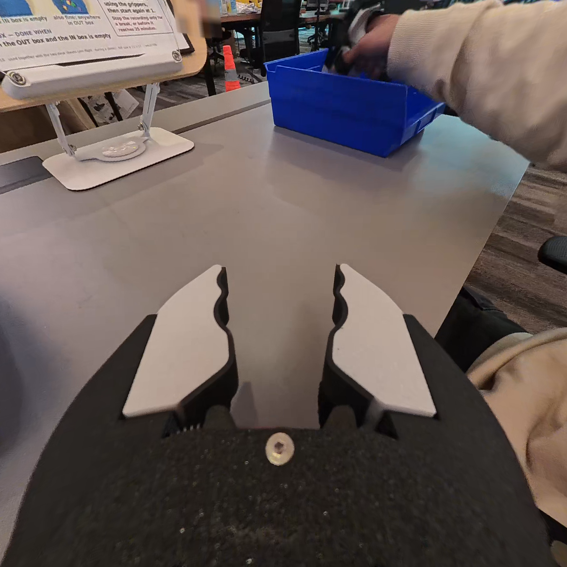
[request] Camera-to-blue box seen at (x=343, y=110) range?
[reply] ~40.5 centimetres
[request] Can you see whether the surface at (x=173, y=175) or the surface at (x=114, y=68) is farther from the camera?
[reply] the surface at (x=173, y=175)
[request] Between the surface at (x=114, y=68) and the surface at (x=489, y=11), what's the distance?
[reply] ~45.2 centimetres
